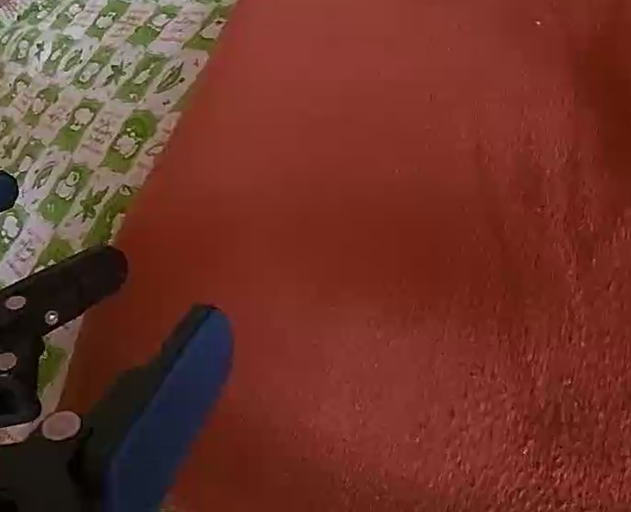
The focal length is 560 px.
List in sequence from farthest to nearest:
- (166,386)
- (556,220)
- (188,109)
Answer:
(188,109) > (556,220) > (166,386)

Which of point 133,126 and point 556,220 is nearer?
point 556,220

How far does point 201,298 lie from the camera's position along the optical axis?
0.636 feet

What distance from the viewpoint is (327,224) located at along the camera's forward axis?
184mm

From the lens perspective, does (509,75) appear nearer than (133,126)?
Yes

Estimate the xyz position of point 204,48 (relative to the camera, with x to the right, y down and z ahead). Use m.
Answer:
(-0.077, -0.130, 0.344)

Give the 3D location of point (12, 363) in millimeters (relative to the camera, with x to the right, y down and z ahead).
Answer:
(-83, 32, 135)

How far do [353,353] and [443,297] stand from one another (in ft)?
0.101

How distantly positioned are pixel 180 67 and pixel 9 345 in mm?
244

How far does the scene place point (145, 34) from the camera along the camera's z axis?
0.396m

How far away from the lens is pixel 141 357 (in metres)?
0.197

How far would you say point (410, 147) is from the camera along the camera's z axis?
185mm

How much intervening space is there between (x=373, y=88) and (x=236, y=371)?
0.370 feet

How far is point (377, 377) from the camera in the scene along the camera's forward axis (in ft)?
0.513

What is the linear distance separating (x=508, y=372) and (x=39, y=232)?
0.302m

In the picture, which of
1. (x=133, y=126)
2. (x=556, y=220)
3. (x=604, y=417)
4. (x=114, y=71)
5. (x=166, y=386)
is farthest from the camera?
(x=114, y=71)

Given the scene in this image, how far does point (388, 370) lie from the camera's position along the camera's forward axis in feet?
0.511

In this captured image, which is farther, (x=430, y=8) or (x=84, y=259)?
(x=430, y=8)

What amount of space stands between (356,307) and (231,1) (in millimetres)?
282

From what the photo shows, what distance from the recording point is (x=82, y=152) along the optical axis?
355mm

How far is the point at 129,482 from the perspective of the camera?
7.9 cm

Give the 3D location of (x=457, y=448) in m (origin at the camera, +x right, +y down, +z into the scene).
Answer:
(0.035, 0.052, 0.138)

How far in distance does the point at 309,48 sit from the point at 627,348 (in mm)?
173
